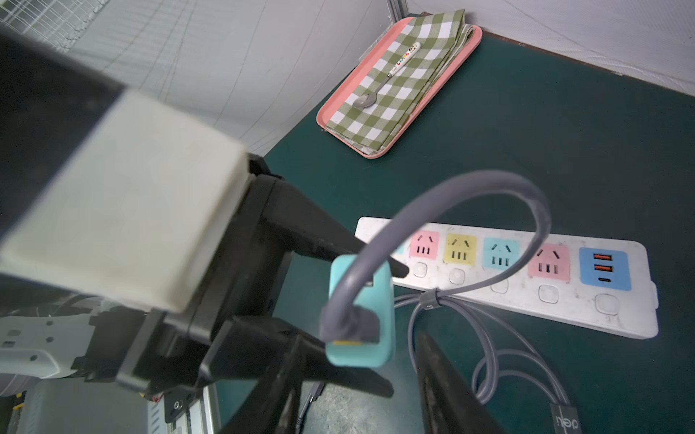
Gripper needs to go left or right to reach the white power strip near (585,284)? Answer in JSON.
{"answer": "right"}
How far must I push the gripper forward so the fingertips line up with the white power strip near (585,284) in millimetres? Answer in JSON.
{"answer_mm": 118}
